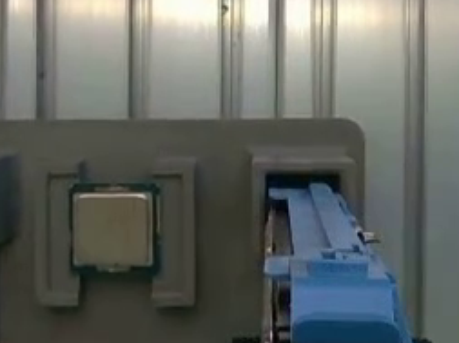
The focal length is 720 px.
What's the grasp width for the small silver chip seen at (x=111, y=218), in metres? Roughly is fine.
Approximately 0.03 m.
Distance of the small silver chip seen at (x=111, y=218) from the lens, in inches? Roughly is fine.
Approximately 11 in.
